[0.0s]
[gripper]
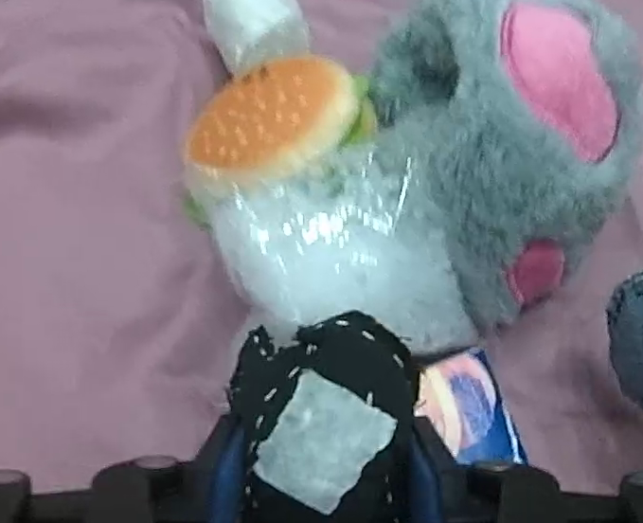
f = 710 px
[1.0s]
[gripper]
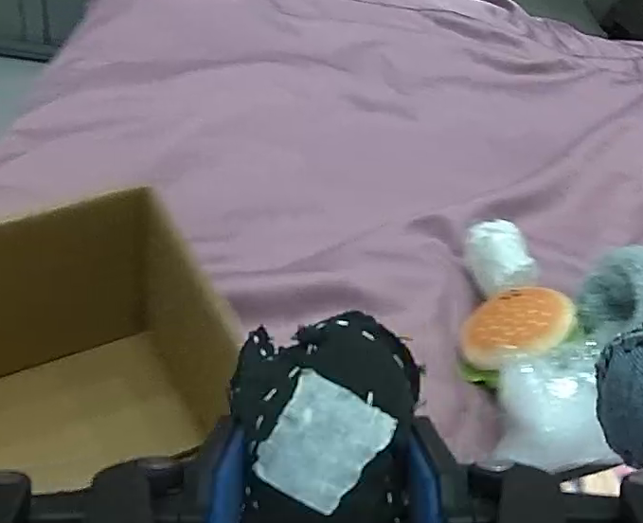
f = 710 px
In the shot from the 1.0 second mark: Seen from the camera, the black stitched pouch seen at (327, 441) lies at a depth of 13.7 centimeters.
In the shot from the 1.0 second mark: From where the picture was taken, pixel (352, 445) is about 13.6 centimeters away.
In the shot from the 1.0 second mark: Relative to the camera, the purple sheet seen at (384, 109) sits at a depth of 49.2 centimeters.
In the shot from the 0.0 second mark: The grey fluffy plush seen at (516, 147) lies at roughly 16.8 centimeters from the camera.
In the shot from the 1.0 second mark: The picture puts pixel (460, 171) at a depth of 45.9 centimeters.
